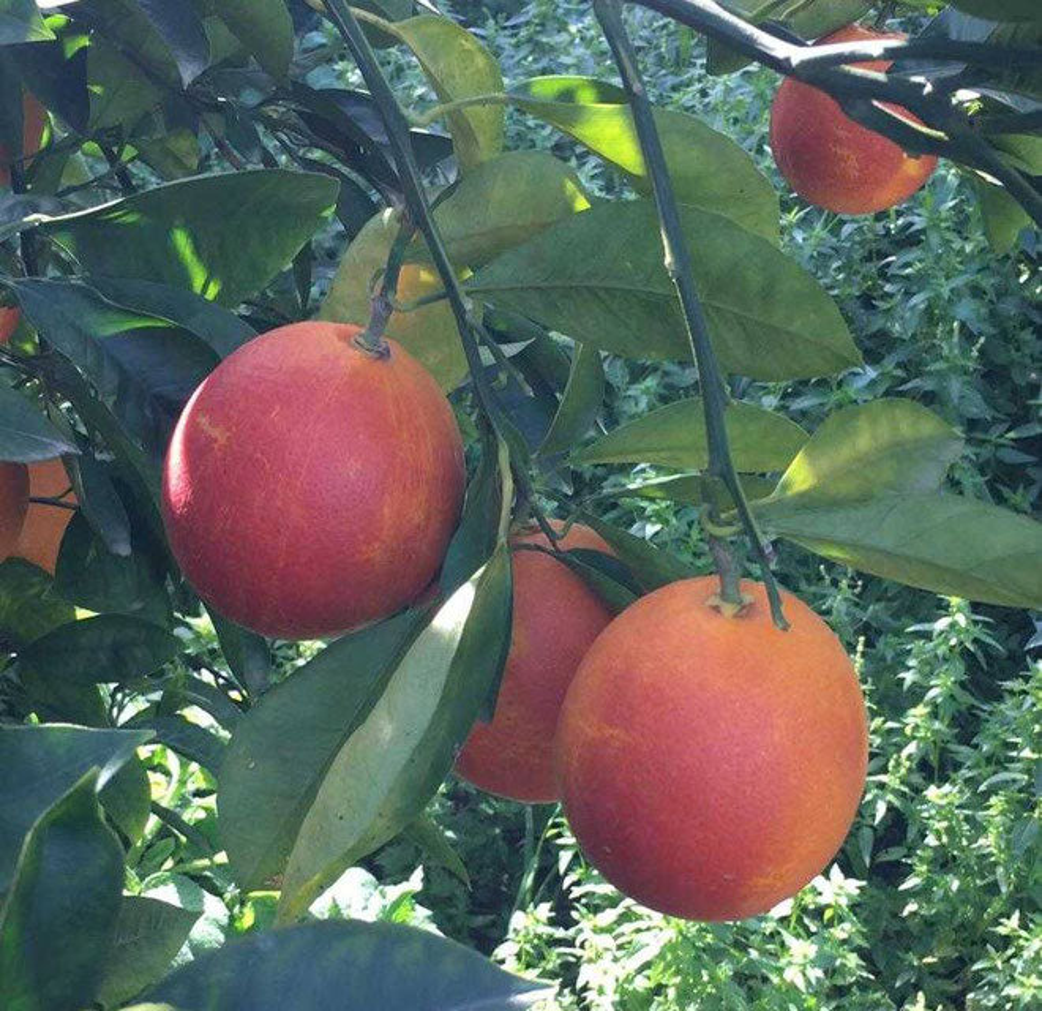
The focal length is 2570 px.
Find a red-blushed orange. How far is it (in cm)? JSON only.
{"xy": [712, 751], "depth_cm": 58.1}
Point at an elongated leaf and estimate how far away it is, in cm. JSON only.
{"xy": [344, 975], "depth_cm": 49.3}
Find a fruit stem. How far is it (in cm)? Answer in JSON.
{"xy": [386, 293], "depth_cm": 64.6}
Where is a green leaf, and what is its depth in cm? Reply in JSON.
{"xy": [641, 299], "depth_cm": 65.2}
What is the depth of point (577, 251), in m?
0.656
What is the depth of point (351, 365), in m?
0.617
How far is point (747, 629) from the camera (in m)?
0.594
